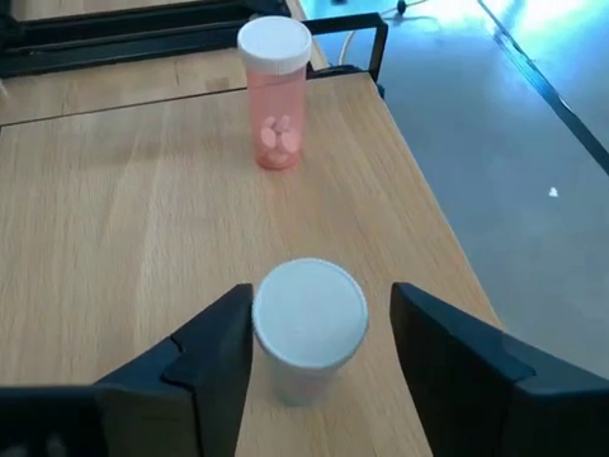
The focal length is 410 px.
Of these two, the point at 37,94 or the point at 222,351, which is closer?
the point at 222,351

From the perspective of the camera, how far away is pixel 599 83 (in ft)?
5.871

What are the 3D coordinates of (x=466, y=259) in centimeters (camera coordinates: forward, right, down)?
(17.1, 6.6, 1.3)

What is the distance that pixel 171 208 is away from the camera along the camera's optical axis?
17.7cm

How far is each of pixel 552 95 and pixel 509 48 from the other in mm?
326

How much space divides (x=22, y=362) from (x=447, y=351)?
14.3 centimetres

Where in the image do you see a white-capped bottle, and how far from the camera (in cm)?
(310, 325), 8.9 cm

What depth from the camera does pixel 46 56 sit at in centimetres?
42.3

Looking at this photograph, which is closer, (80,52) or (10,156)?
(10,156)

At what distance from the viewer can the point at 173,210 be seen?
0.177 m

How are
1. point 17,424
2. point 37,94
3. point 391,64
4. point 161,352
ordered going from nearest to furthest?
point 17,424 < point 161,352 < point 37,94 < point 391,64

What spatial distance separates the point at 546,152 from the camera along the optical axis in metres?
1.562

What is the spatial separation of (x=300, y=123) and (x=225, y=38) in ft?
1.126

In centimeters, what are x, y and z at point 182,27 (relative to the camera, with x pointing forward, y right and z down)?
(47.2, -14.3, -23.5)

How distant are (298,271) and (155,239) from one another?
0.311 feet

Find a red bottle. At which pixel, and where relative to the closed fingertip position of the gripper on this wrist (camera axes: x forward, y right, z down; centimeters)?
[275,92], offset (4.5, -1.8, -7.0)

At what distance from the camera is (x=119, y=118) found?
20.5 cm

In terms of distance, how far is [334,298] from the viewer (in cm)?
9.3

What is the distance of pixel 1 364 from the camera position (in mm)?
139
